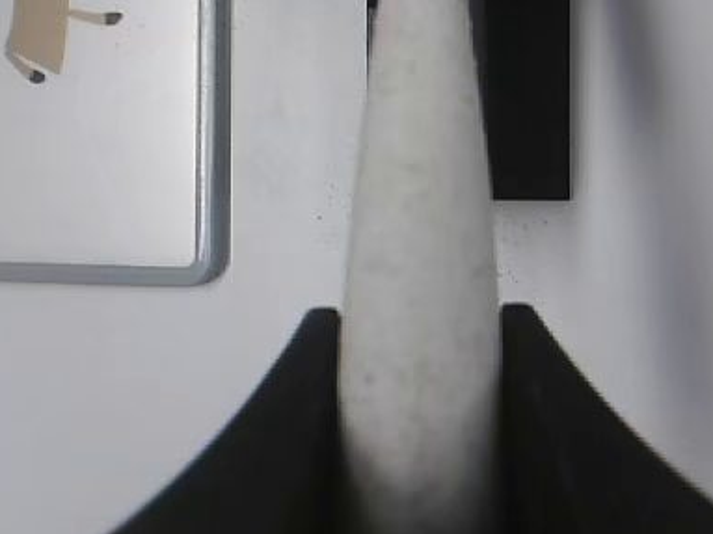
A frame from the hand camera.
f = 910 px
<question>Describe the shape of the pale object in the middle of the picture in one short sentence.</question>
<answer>It is long and rounded, getting wider towards the bottom.</answer>
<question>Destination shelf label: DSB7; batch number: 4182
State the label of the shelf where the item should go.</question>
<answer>DSB7</answer>
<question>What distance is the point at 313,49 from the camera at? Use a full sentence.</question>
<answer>Along the camera's viewing axis, the point at 313,49 is 35.4 cm out.</answer>
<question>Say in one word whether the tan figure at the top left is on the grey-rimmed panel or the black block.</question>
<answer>Panel</answer>
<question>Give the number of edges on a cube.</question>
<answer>12 edges</answer>
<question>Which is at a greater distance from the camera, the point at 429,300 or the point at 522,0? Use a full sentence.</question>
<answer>Of the pair the point at 429,300 and the point at 522,0, the one farther out is the point at 522,0.</answer>
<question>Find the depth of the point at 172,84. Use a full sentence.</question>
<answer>The camera is separated from the point at 172,84 by 36.0 cm.</answer>
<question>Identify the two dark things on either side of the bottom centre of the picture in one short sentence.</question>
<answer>They are the black fingers of a gripper.</answer>
